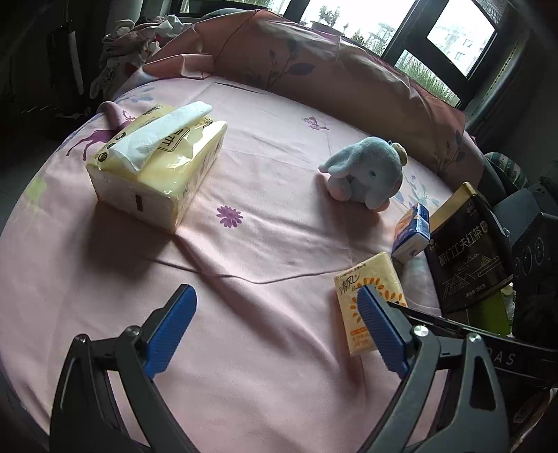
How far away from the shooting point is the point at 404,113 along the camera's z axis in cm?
47.3

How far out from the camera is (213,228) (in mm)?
183

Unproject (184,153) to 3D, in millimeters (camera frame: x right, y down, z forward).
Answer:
(-76, -60, 152)

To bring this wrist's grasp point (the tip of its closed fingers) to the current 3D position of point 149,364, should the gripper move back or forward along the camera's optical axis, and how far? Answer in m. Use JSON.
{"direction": "back", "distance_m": 0.076}

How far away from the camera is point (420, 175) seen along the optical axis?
0.45m

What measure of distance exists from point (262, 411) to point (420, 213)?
27.7 centimetres

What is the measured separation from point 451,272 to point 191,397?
12.63 inches

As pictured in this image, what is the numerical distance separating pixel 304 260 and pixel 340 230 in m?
0.07

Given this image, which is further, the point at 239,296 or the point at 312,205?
the point at 312,205

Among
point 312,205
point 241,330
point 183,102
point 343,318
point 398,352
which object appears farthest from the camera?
point 183,102

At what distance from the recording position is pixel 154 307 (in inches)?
5.01

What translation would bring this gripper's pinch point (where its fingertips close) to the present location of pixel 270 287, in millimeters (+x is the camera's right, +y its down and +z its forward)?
(-7, 14, 41)

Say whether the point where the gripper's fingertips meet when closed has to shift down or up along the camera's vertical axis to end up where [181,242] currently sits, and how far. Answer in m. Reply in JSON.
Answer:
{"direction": "up", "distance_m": 0.023}

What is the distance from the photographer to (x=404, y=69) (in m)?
0.87

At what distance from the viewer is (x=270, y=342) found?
143 millimetres

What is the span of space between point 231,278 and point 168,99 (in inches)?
12.23

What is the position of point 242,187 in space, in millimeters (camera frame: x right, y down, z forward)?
(-39, -44, 225)

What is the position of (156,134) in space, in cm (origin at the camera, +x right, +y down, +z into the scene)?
(-9.3, -7.1, 13.1)

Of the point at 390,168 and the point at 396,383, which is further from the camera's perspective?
the point at 390,168

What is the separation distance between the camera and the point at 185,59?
0.31 metres

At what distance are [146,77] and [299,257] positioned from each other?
18.05 inches

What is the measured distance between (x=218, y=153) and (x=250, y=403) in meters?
0.25

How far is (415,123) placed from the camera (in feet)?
1.60

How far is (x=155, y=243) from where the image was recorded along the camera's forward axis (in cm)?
15.5

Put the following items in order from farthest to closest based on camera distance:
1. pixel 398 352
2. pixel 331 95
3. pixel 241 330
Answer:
1. pixel 331 95
2. pixel 241 330
3. pixel 398 352

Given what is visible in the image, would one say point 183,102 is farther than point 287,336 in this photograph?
Yes

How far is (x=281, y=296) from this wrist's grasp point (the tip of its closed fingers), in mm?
44
